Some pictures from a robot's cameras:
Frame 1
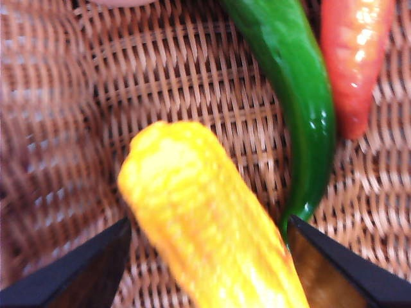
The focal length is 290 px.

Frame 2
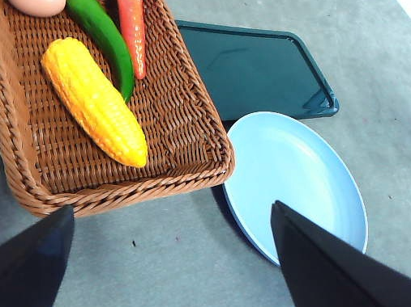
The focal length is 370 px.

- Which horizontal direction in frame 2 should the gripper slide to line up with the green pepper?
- left
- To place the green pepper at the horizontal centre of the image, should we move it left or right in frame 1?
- left
